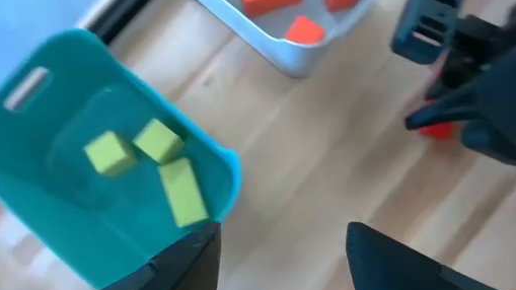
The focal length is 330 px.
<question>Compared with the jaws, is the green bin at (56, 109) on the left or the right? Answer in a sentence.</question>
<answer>To line up with the green bin at (56, 109), the gripper must shift left.</answer>
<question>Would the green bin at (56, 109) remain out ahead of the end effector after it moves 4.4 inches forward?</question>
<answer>yes</answer>
